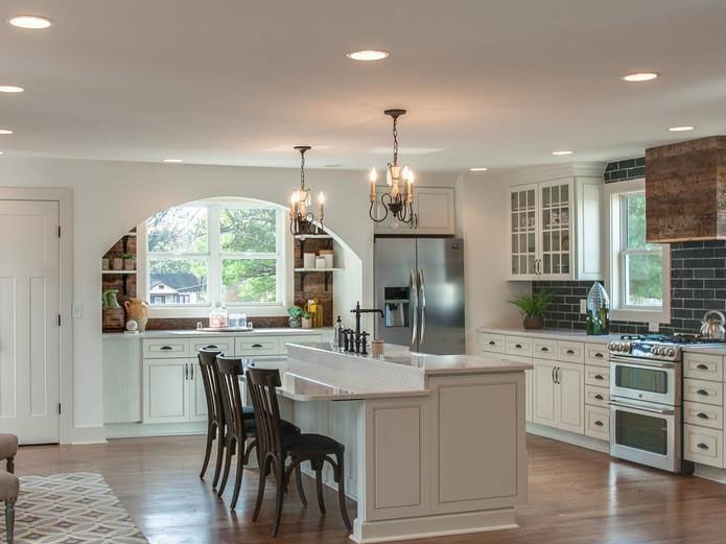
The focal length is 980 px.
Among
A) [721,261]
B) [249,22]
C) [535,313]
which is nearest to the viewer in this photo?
[249,22]

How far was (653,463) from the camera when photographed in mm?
7128

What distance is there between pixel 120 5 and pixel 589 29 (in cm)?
183

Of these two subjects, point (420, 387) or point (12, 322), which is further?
point (12, 322)

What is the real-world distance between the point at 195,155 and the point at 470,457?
3.75m

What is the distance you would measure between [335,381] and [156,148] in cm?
264

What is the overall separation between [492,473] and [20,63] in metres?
3.22

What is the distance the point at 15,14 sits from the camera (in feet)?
11.9

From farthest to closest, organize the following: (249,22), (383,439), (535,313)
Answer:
(535,313) > (383,439) > (249,22)

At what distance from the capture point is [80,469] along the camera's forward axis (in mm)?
7034

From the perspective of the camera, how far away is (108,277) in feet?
29.3

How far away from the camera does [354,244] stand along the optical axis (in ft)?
30.1

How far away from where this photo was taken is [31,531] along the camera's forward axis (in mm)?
5267

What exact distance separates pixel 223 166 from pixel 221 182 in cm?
14

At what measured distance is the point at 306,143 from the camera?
7.23 m

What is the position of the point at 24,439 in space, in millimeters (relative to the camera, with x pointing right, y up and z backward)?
(-2821, -1392, -8018)

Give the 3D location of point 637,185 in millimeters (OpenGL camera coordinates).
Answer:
(2323, 731, -8367)

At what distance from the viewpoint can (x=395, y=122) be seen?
6.02m

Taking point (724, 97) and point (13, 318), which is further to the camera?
point (13, 318)

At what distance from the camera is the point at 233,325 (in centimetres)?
910

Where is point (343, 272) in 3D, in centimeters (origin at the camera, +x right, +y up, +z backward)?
(-19, 0, -950)

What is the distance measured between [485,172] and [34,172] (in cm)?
418

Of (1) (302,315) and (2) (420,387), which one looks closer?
(2) (420,387)
